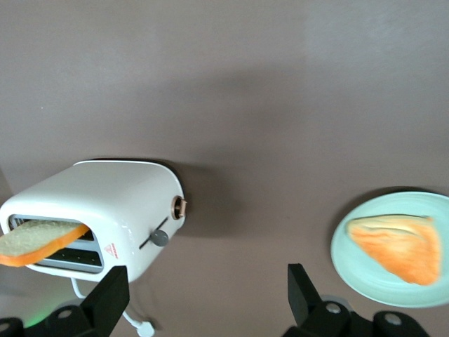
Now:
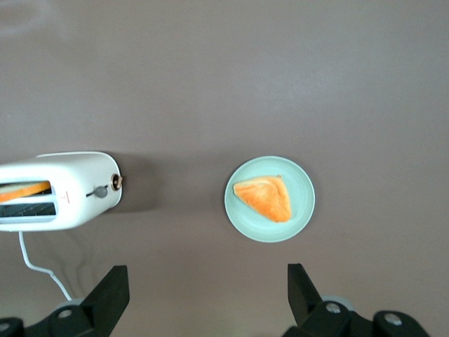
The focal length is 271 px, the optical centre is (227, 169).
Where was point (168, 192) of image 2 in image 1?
[248, 220]
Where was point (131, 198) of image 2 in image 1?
[197, 220]
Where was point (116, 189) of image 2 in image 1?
[179, 217]
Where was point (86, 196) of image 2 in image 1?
[140, 247]
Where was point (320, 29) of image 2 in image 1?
out of view
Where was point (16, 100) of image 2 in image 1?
[48, 86]
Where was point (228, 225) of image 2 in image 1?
[330, 270]
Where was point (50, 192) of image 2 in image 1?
[92, 239]
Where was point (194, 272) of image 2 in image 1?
[275, 313]
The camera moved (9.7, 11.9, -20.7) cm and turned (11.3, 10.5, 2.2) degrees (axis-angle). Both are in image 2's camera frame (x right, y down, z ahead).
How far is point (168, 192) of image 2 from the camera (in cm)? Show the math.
In image 1: (248, 220)
Lens distortion: small
Corrected for the turn = (248, 220) rotated by (-11.3, -10.5, -2.2) degrees = (201, 279)
Disparity in y = 279 - 192 = 87 px
Pixels from centre = 279 - 169 = 110 px
Depth = (focal length · move down - pixels from centre · move ahead) / disparity = (271 · 11.9 - 110 · (-20.7)) / 87 = (3224.9 - (-2277)) / 87 = 5501.9 / 87 = 63.2 cm
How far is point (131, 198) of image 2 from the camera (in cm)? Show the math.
In image 1: (197, 220)
Lens distortion: small
Corrected for the turn = (197, 220) rotated by (-11.3, -10.5, -2.2) degrees = (145, 284)
Disparity in y = 284 - 198 = 86 px
Pixels from centre = 284 - 169 = 115 px
Depth = (focal length · move down - pixels from centre · move ahead) / disparity = (271 · 11.9 - 115 · (-20.7)) / 86 = (3224.9 - (-2380.5)) / 86 = 5605.4 / 86 = 65.2 cm
